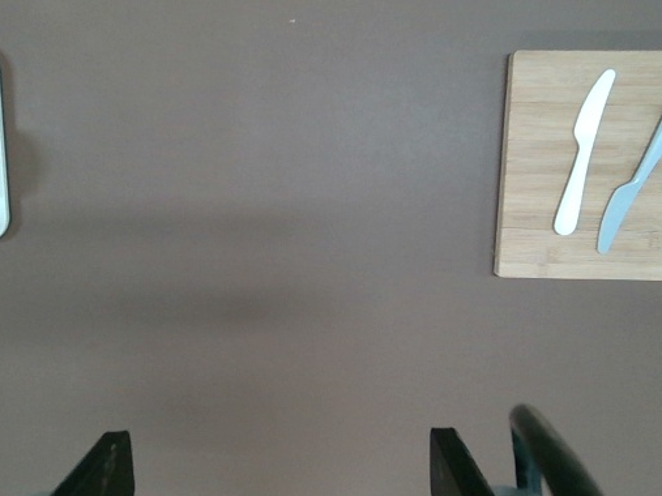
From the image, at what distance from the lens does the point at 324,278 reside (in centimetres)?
57.4

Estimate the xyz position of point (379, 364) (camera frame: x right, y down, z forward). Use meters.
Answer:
(0.056, 0.136, 0.590)

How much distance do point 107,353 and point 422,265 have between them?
38.3cm

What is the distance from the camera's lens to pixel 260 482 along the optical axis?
24.18 inches

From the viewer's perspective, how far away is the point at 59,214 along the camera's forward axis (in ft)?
1.849

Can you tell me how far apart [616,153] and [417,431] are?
381 millimetres

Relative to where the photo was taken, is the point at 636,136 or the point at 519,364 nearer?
the point at 636,136

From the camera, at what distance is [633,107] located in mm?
532

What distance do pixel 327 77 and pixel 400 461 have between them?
454 mm

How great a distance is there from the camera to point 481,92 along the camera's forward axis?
1.780 feet

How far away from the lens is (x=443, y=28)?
53.2 centimetres

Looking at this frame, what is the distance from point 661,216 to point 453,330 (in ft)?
0.829

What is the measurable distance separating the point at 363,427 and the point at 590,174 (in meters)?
0.381

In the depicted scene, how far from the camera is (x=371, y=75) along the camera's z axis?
0.540 metres

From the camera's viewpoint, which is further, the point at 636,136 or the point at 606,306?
the point at 606,306

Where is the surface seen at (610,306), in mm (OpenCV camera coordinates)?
(316, 66, 578)

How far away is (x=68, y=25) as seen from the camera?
531 mm

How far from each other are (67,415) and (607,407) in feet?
2.125

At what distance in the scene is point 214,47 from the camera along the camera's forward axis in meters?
0.535

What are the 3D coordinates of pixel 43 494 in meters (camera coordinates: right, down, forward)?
(-0.364, 0.312, 0.618)
